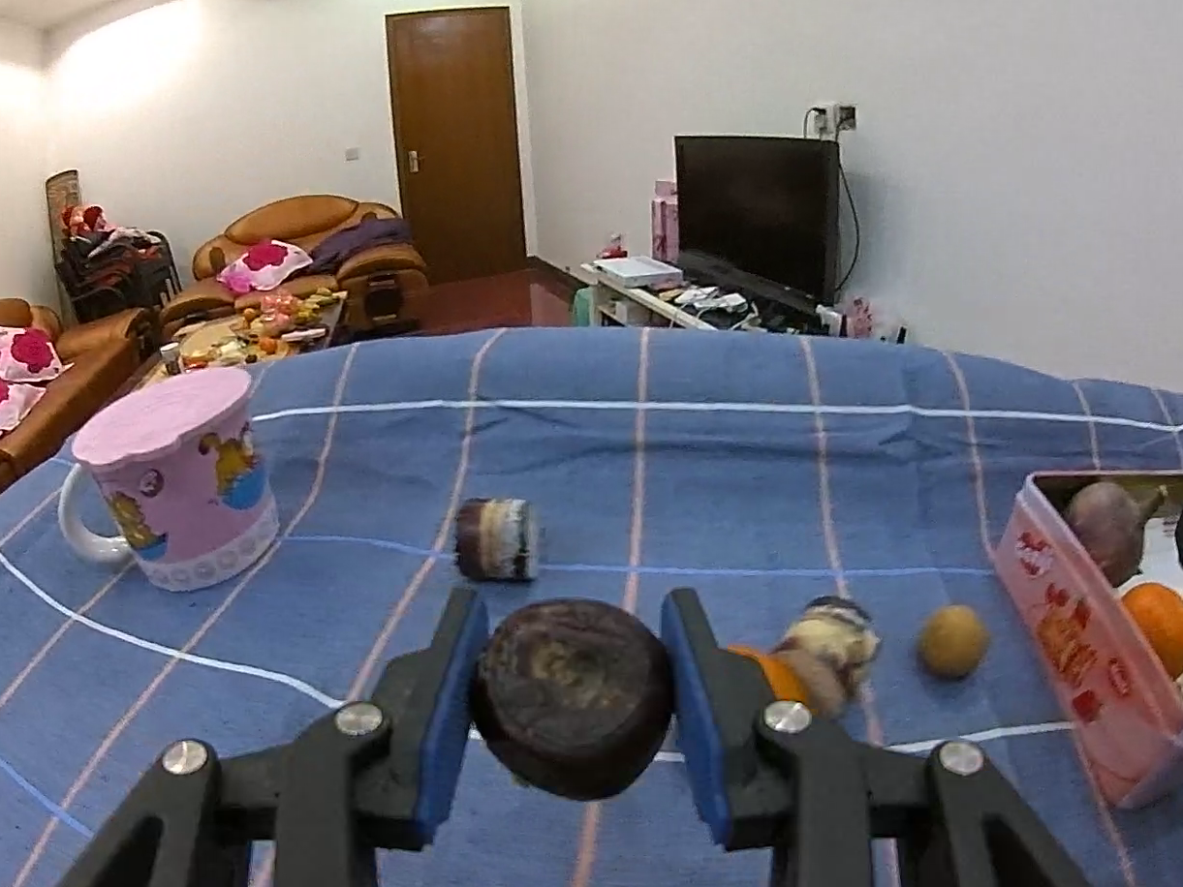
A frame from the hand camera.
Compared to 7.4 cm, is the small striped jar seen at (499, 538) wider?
No.
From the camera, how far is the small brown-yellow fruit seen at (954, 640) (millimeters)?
174 mm.
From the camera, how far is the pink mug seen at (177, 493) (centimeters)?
22.3 cm.
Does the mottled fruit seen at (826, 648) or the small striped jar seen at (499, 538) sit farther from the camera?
The small striped jar.
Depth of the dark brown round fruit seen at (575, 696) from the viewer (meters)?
0.095 m.
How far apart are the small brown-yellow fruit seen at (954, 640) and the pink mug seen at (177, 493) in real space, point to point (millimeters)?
321 mm.
